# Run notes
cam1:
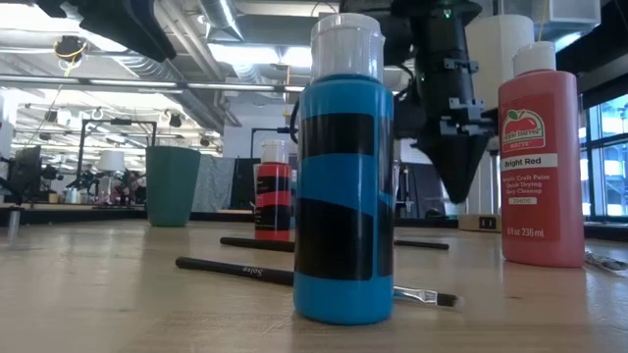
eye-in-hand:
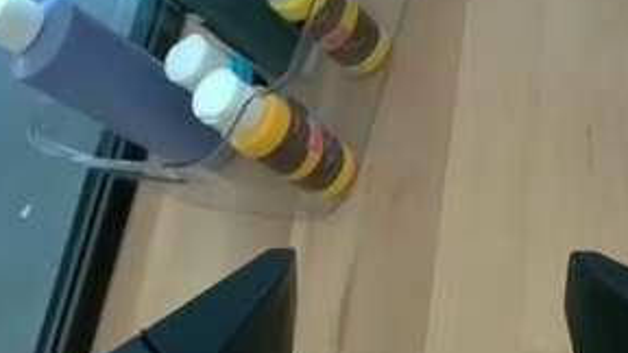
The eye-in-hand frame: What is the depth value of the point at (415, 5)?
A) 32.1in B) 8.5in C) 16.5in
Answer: C)
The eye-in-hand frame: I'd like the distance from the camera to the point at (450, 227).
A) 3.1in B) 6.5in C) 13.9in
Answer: C)
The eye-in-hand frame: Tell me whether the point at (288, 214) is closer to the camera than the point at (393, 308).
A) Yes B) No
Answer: B)
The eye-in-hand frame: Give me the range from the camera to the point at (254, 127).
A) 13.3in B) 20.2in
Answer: A)
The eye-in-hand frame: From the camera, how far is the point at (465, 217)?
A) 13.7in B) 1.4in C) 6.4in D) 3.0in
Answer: A)
